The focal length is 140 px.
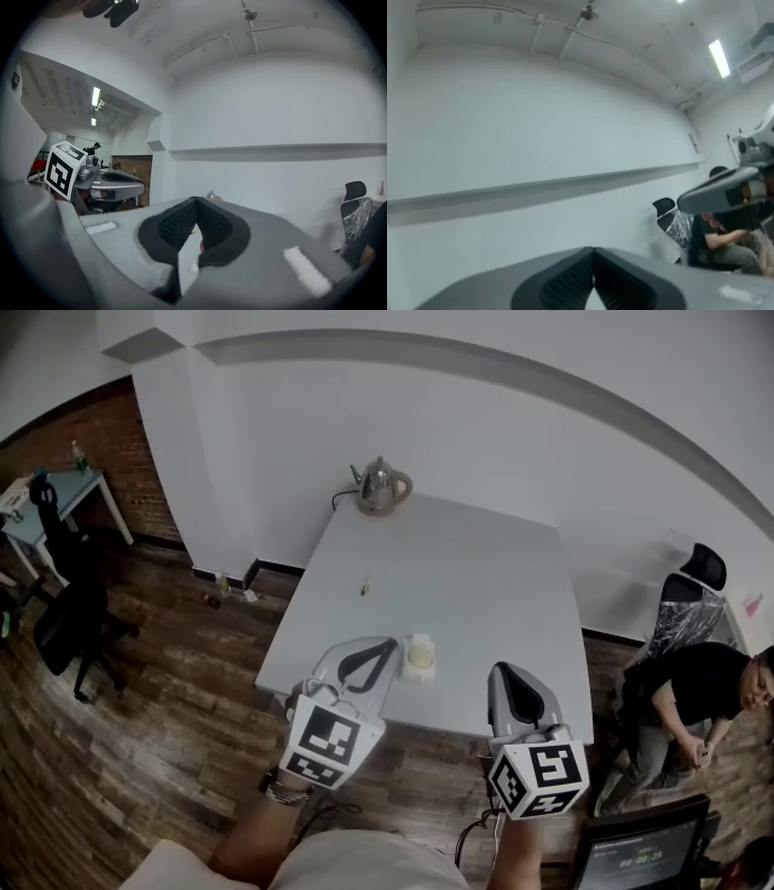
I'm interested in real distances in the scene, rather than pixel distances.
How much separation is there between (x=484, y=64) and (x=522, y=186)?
117.6 cm

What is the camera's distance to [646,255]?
123.1 centimetres

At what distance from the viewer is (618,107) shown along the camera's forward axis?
1777mm

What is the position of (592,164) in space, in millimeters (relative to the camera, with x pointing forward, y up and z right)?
(1174, -73, 101)

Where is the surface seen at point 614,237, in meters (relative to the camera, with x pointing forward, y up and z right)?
(1.153, -0.750, 0.312)

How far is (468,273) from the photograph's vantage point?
1.870 ft

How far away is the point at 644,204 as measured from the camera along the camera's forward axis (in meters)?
1.497

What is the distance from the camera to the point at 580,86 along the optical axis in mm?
1580

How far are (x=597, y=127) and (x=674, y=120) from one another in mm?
2370

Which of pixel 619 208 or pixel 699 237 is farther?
pixel 619 208

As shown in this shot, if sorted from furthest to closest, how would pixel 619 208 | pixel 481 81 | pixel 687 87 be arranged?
pixel 687 87
pixel 619 208
pixel 481 81

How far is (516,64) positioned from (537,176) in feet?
3.753

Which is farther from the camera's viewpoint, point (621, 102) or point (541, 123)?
point (621, 102)

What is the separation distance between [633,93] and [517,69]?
1731mm

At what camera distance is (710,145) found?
10.234 ft

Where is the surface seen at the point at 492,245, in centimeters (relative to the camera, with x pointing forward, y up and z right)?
(71.8, -54.9, -57.2)

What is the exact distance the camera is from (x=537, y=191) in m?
1.011

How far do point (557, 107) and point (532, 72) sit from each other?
48.2 cm

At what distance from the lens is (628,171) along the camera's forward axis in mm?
1388

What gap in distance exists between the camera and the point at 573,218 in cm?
105.0

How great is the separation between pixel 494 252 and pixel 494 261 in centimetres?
5.6

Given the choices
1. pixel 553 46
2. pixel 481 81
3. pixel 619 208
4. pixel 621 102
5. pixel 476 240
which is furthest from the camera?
pixel 621 102

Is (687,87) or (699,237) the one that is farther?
(687,87)
